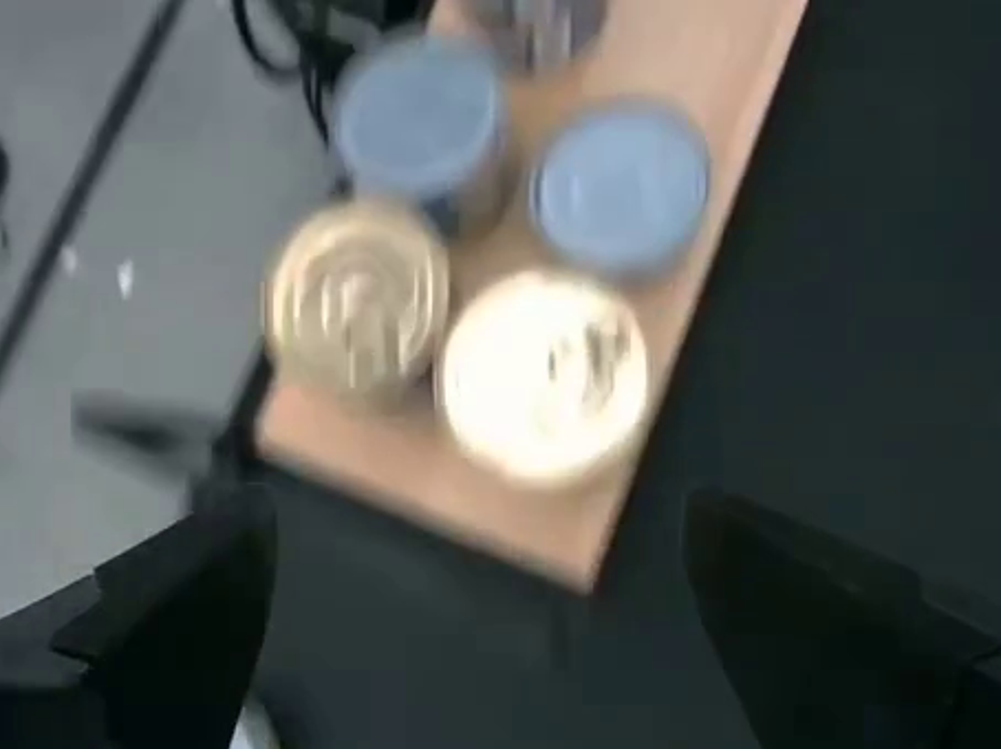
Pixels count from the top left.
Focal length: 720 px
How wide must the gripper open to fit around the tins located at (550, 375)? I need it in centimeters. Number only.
8.2

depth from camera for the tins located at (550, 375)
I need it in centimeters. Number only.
28.1

